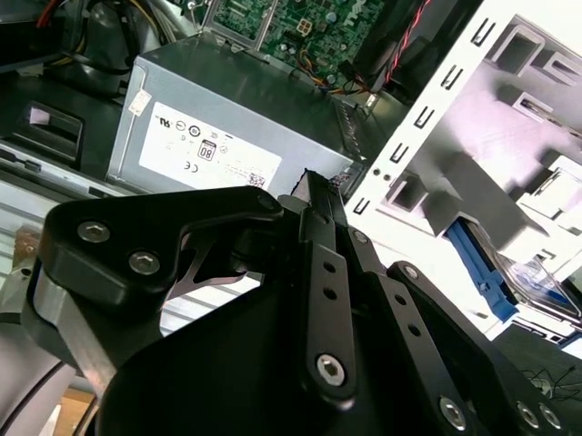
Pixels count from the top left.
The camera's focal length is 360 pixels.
Prompt: Which object lies further away from the lens, the spot at (138, 305) or the spot at (35, 221)?
a. the spot at (138, 305) b. the spot at (35, 221)
Response: b

Prompt: Which object lies further away from the lens, the spot at (496, 177) or the spot at (426, 364)?
a. the spot at (426, 364) b. the spot at (496, 177)
Response: b

Prompt: Which object lies further away from the lens, the spot at (265, 375) or the spot at (348, 231)?
a. the spot at (265, 375) b. the spot at (348, 231)
Response: b

Prompt: What's the range from the camera to the spot at (141, 420)?
a. 11.0 cm b. 5.0 cm c. 2.3 cm
Response: b

